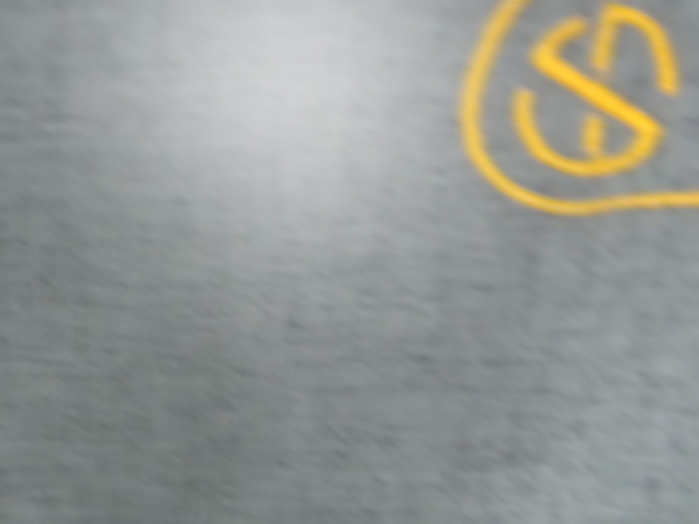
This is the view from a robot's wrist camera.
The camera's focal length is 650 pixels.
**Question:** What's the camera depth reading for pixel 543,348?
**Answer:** 9.1 cm

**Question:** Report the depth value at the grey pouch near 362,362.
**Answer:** 8.7 cm

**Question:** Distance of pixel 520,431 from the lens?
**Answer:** 9.3 cm

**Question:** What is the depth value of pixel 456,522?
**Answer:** 9.3 cm

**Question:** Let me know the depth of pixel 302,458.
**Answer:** 8.7 cm

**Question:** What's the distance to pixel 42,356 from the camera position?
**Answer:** 7.8 cm

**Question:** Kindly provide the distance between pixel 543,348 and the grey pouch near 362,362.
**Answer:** 2.2 cm

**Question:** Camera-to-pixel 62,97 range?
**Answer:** 7.3 cm

